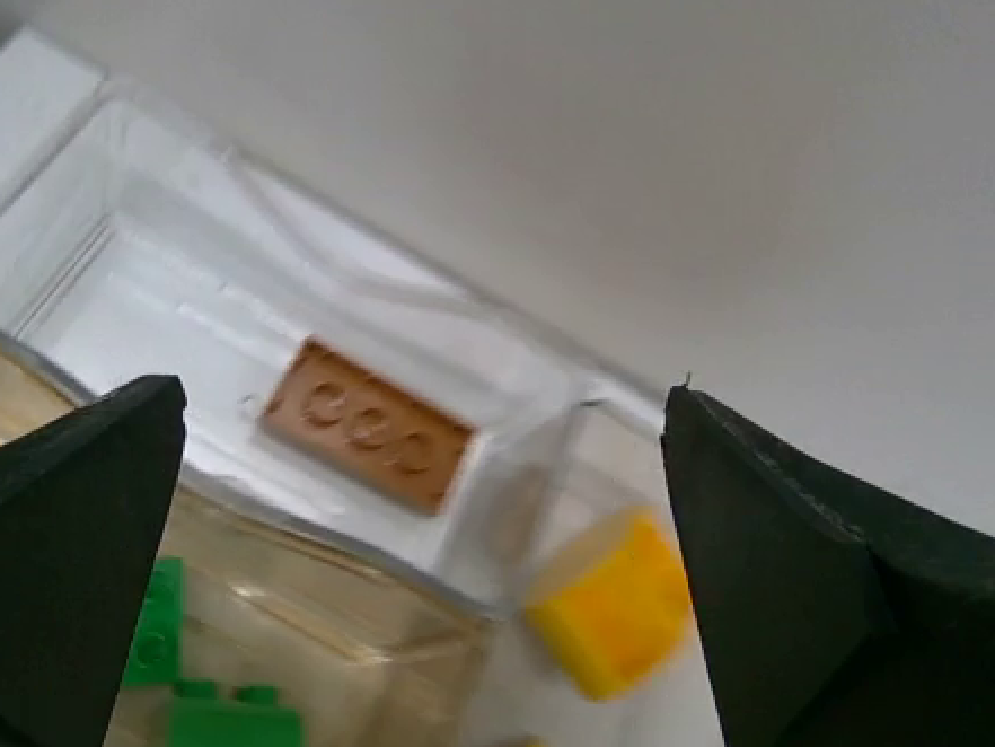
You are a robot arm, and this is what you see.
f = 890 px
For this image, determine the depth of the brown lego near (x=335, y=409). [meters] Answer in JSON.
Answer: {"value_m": 0.279}
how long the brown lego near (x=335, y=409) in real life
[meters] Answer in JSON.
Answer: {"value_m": 0.063}
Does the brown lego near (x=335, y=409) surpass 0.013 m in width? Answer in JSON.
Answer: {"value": true}
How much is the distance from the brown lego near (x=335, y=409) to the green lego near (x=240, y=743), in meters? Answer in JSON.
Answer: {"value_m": 0.102}
